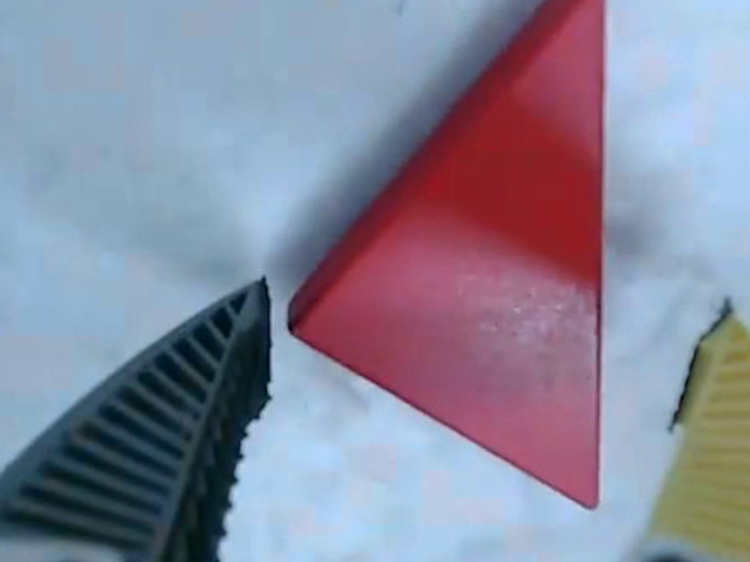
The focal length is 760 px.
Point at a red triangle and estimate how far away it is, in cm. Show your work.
Position in the image: (456, 295)
Opposite edges: (347, 232), (599, 236)
Span in the image = sqrt((599 - 347)^2 + (236 - 232)^2) = 252 px
Actual span ≈ 3.7 cm
Distance from the camera = focal length * actual span / span in the image = 760 * 3.7 / 252 = 11.2 cm
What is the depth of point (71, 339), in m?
0.132
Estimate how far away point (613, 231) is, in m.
0.122
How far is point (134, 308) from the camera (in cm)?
12.9
